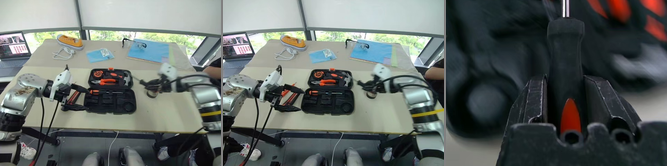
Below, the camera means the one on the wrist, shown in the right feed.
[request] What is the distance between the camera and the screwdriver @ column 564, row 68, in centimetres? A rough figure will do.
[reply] Approx. 10 centimetres
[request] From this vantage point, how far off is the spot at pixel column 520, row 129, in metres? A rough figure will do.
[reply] Approx. 0.06 metres
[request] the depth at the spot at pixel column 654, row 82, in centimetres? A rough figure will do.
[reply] Approx. 18 centimetres
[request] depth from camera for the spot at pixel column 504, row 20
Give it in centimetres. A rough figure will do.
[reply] Approx. 18 centimetres
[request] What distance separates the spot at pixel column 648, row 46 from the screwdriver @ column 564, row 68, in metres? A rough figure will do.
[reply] Approx. 0.15 metres
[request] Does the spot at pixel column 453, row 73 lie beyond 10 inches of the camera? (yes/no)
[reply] No
